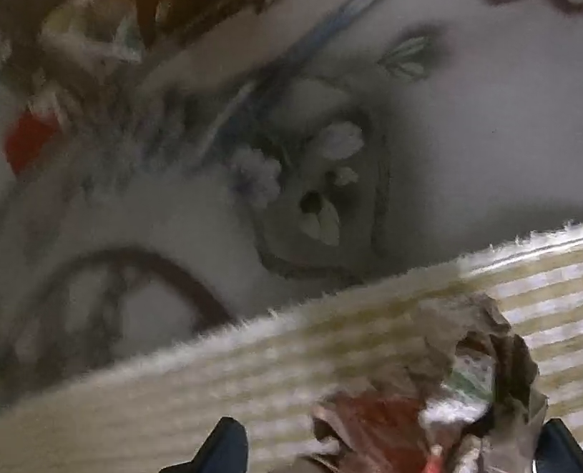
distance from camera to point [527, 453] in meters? 0.083 metres.
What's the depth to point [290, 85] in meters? 0.259 metres.
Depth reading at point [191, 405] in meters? 0.190 metres.
